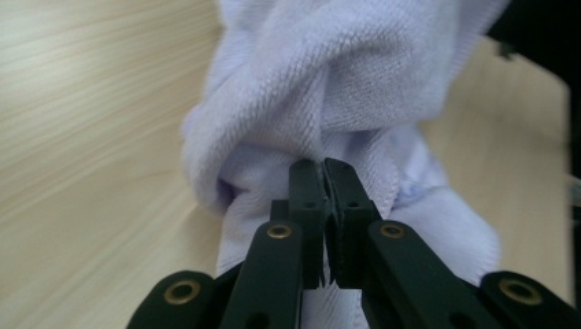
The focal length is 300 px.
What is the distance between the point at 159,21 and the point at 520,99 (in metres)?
0.375

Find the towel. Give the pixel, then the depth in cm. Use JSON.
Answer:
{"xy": [356, 82], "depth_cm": 10.0}

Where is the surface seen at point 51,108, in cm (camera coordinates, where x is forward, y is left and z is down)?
(16.9, 13.7, -3.2)

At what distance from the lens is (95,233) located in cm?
13.9

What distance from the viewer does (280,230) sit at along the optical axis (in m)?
0.073

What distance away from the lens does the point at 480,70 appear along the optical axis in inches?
13.54

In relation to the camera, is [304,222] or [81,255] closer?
[304,222]

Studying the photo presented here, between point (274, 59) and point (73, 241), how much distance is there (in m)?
0.124

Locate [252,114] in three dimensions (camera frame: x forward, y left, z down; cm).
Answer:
(9.3, 1.2, -1.6)

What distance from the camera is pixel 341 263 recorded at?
0.078 metres

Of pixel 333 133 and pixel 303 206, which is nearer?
pixel 303 206

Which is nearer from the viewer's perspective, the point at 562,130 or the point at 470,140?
the point at 470,140

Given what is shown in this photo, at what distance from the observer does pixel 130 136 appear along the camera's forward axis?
0.173 m

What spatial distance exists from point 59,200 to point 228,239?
0.087m

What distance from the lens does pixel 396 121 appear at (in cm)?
12.1

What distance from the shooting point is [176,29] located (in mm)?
239

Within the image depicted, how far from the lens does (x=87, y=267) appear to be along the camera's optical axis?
0.130 metres
